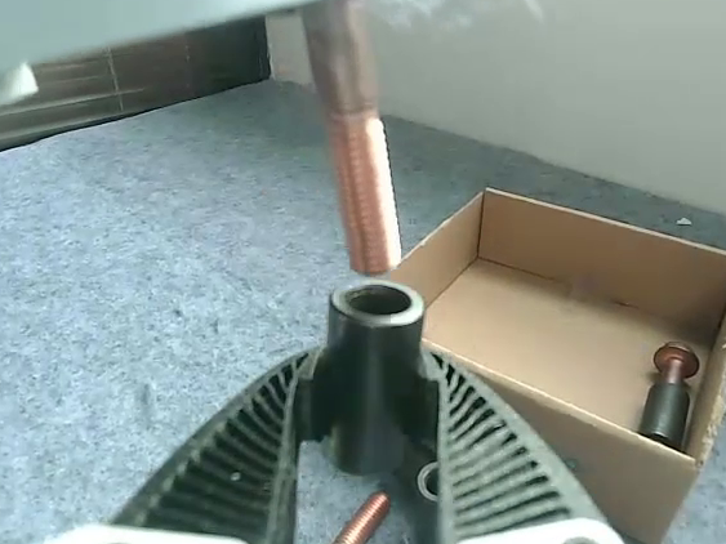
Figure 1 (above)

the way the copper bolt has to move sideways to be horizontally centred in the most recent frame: left.
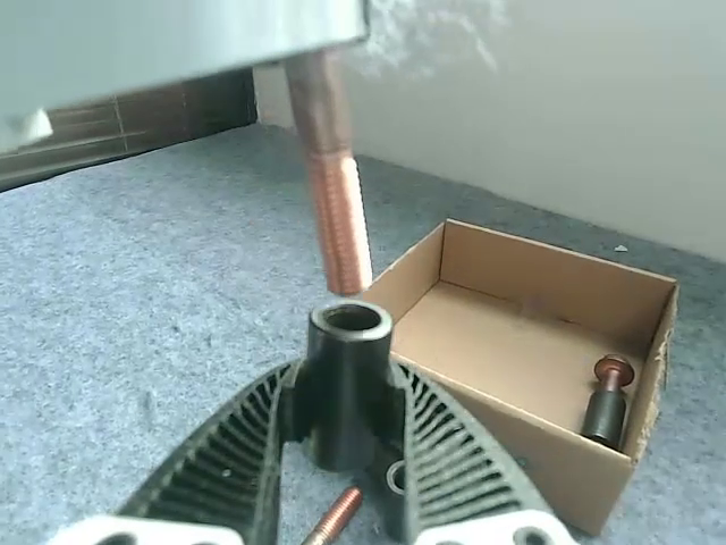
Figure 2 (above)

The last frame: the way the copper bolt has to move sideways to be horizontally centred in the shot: left.
